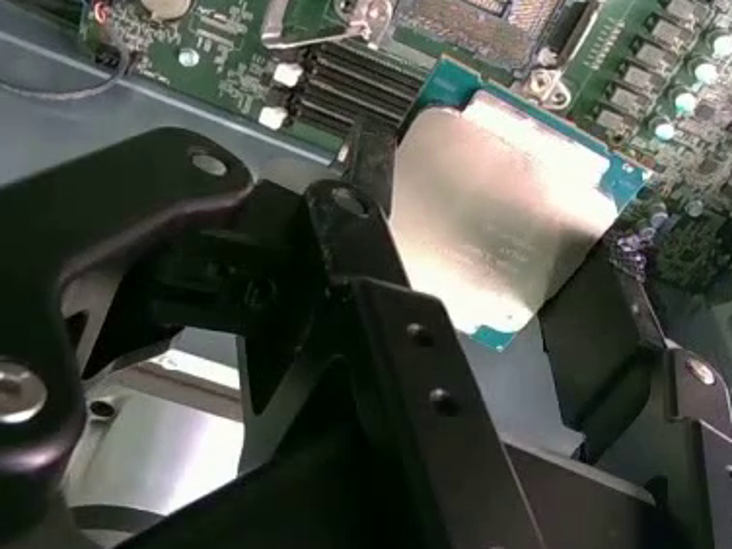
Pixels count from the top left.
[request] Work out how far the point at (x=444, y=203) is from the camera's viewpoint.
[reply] 14.1 centimeters
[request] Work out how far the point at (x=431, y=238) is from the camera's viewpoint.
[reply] 14.4 centimeters
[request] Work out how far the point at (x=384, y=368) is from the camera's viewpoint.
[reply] 8.0 centimeters
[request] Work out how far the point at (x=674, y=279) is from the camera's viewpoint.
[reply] 36.1 centimeters
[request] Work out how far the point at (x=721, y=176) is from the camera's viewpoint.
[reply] 32.7 centimeters
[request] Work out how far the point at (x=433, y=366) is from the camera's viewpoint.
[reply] 8.2 centimeters
